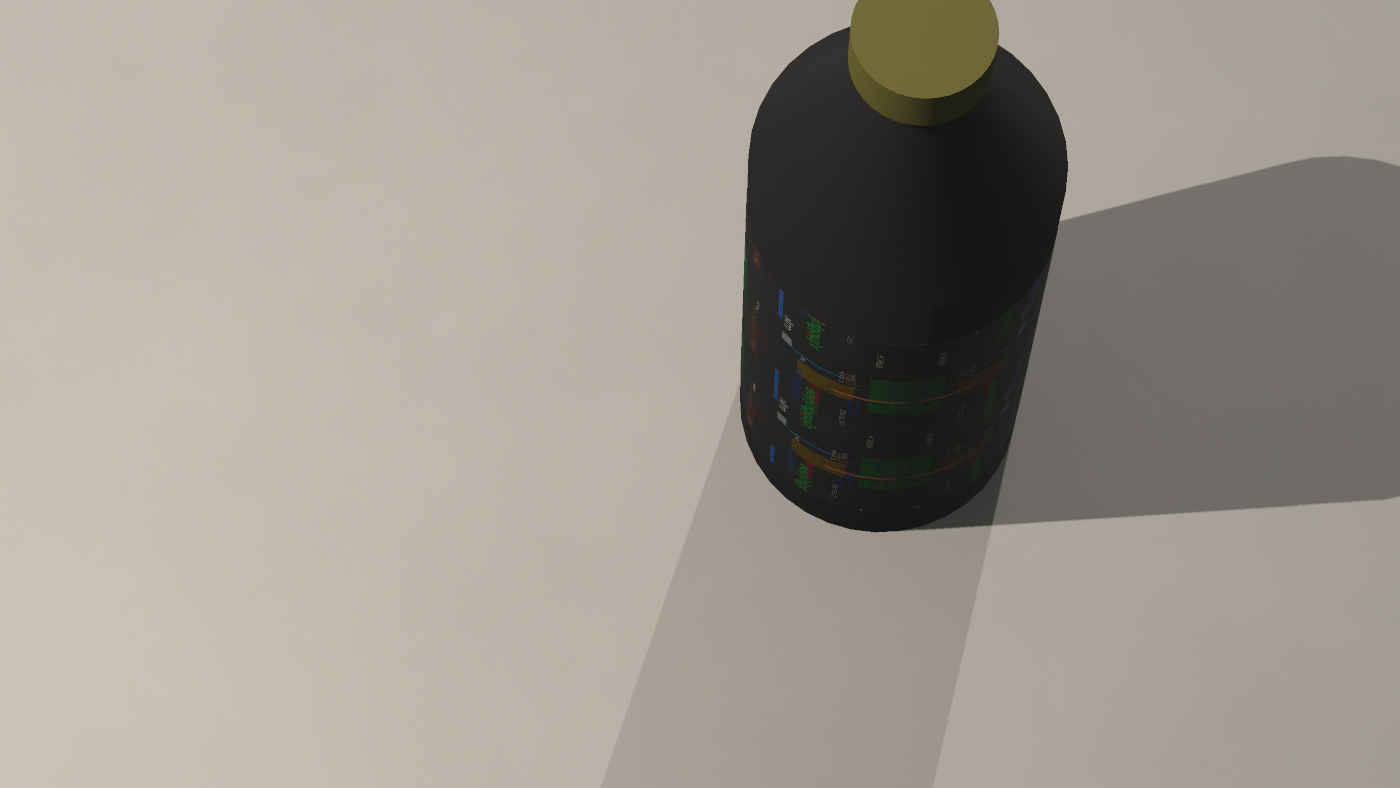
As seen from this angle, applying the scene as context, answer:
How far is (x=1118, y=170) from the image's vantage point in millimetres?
1025

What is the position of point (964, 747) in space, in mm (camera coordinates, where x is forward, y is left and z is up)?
(970, -64, -86)

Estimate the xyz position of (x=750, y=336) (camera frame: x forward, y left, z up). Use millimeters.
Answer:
(932, -12, 13)

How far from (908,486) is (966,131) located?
0.507 ft

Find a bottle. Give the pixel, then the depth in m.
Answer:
(895, 262), 0.844 m

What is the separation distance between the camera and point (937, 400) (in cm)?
90.7

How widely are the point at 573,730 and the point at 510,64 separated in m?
0.179

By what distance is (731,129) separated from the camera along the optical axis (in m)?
1.028

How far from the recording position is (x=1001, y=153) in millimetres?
836

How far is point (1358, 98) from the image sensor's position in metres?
1.032

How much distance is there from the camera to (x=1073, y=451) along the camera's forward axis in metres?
0.997

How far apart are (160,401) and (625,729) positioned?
145 millimetres

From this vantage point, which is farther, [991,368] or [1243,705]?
[1243,705]

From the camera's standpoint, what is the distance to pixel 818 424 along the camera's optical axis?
3.054 ft

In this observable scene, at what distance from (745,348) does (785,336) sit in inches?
2.07

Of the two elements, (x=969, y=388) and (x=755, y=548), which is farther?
(x=755, y=548)

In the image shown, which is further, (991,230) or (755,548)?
(755,548)

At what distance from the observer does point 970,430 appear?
937 mm
